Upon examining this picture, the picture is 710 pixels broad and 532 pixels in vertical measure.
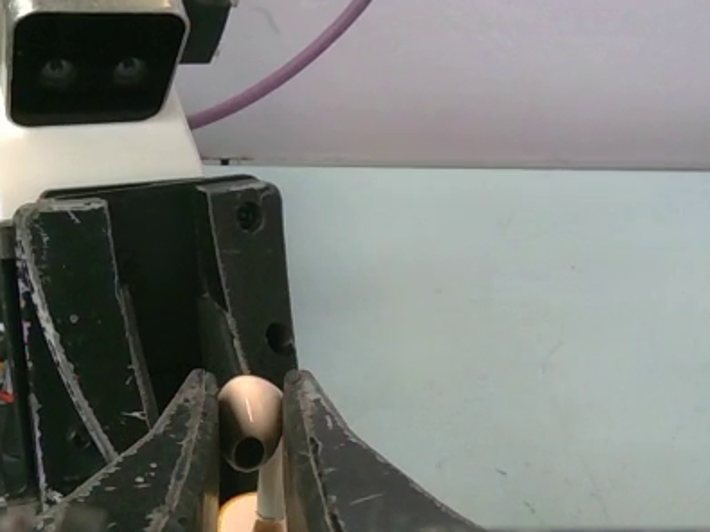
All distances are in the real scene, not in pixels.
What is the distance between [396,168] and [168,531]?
31.33 inches

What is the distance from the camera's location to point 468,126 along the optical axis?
85.3 cm

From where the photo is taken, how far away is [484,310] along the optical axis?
0.658m

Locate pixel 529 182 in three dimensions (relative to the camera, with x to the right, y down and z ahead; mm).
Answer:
(167, -81, 791)

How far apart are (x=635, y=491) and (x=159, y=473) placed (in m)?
0.523

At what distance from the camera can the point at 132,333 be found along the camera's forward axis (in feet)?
0.589

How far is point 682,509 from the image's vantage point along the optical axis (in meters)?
0.546

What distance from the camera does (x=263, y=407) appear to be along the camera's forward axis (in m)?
0.143

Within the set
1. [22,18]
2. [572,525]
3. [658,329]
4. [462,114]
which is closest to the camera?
[22,18]

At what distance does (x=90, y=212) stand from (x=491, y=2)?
0.654 meters

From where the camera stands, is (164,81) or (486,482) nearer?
(164,81)

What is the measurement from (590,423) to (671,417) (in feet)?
0.207

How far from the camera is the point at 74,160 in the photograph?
0.200 m

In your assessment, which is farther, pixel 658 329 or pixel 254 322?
pixel 658 329

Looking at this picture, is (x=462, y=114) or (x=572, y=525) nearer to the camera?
(x=572, y=525)

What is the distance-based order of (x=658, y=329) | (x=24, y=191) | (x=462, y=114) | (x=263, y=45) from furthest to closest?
(x=462, y=114) → (x=263, y=45) → (x=658, y=329) → (x=24, y=191)

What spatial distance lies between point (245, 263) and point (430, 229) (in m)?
0.535

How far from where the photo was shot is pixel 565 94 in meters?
0.845

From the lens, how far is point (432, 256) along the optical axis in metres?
0.699

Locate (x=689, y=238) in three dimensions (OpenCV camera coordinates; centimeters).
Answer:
(30.4, -2.5, 75.6)

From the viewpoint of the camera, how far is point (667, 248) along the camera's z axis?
0.741m

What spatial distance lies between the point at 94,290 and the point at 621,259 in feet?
2.043

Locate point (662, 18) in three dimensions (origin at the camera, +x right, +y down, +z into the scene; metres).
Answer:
(0.293, -0.238, 0.799)
